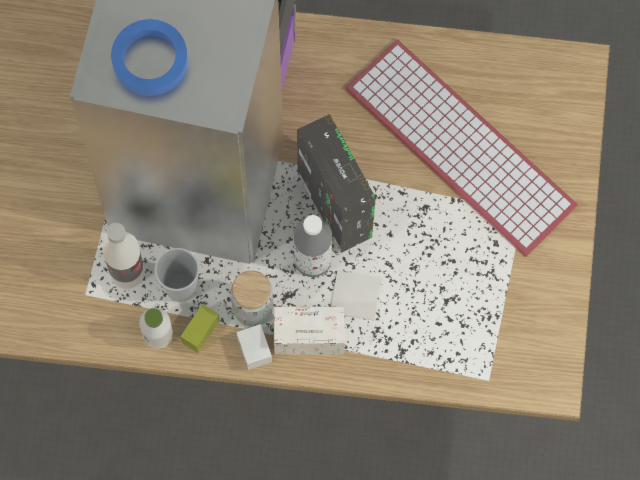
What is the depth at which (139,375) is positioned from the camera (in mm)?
4590

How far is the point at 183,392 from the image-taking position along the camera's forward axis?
180.32 inches

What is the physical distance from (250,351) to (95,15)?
73.5cm

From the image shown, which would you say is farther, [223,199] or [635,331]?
[635,331]

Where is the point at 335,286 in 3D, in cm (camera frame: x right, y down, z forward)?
(2.6, 7.9, 380.2)

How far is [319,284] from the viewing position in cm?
380.8

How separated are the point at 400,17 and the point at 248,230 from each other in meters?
1.302

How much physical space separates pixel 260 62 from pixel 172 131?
0.533 ft

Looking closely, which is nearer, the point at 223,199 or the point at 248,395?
the point at 223,199

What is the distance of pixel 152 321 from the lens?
12.056 ft

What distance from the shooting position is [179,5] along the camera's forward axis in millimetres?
3254

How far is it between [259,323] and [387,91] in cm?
47.4

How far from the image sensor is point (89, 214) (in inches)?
151.37

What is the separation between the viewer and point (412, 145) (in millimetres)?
3869

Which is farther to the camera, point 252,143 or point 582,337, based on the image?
point 582,337

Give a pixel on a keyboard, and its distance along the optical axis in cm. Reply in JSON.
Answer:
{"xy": [461, 148], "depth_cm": 386.4}

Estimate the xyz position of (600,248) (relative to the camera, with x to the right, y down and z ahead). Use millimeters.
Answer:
(587, 18, 4674)

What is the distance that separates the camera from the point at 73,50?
3934 mm
